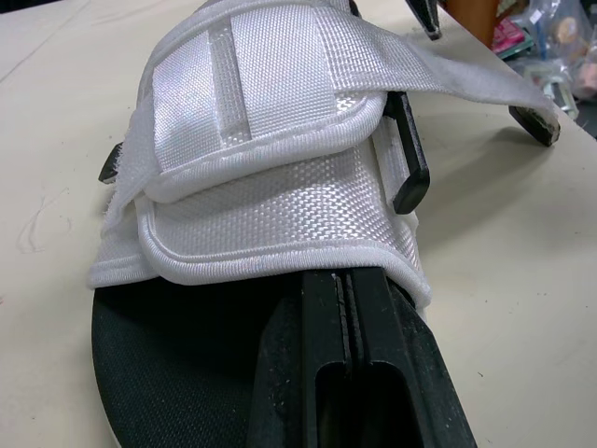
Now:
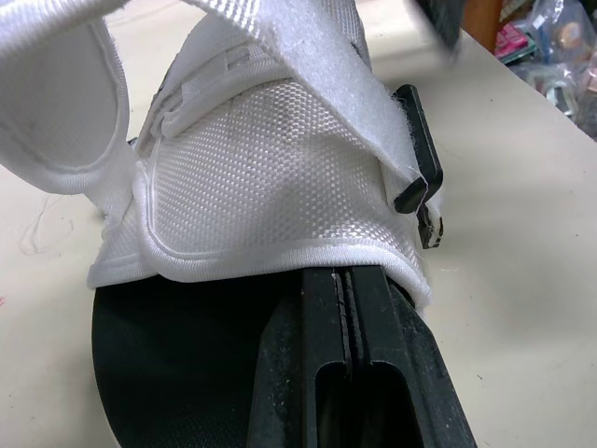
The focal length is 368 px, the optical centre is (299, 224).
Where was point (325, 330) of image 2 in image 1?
on the gripper
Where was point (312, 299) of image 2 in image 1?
on the gripper
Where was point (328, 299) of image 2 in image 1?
on the gripper
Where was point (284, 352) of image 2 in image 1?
on the gripper
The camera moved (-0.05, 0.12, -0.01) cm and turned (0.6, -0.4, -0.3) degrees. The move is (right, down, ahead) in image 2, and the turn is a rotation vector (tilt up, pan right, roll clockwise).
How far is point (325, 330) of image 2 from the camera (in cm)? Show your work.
In image 1: it moves with the camera, so can't triangulate
Depth by eye ≈ 6.1 cm
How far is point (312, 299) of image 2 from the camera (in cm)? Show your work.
In image 1: it moves with the camera, so can't triangulate
Depth by eye ≈ 6.5 cm
